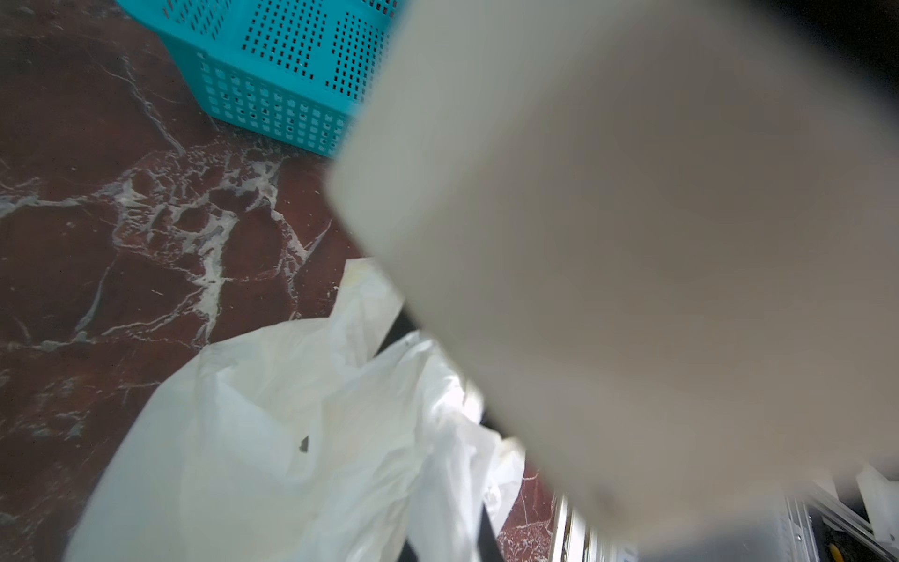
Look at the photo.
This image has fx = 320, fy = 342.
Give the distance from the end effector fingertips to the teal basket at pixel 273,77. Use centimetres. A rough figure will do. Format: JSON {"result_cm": 28}
